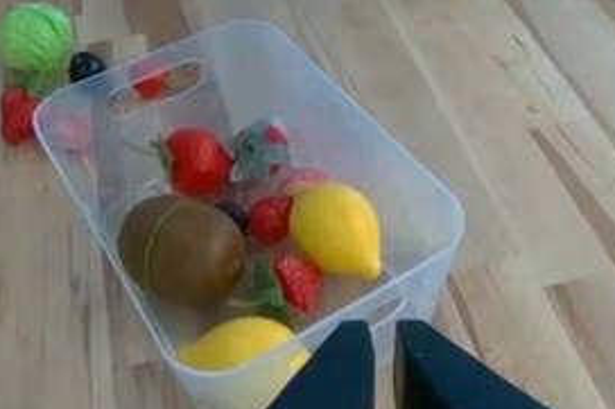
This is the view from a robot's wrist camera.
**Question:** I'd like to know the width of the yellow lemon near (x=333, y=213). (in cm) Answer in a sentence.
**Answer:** The estimated width of the yellow lemon near (x=333, y=213) is 4.1 cm.

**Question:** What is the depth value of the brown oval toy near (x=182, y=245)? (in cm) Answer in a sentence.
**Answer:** The distance between the lens and the brown oval toy near (x=182, y=245) is 35.4 cm.

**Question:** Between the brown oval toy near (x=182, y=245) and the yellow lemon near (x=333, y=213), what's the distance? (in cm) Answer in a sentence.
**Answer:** The distance from the brown oval toy near (x=182, y=245) to the yellow lemon near (x=333, y=213) is 7.7 cm.

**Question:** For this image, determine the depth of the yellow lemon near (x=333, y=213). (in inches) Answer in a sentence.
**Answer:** The depth of the yellow lemon near (x=333, y=213) is 13.0 in.

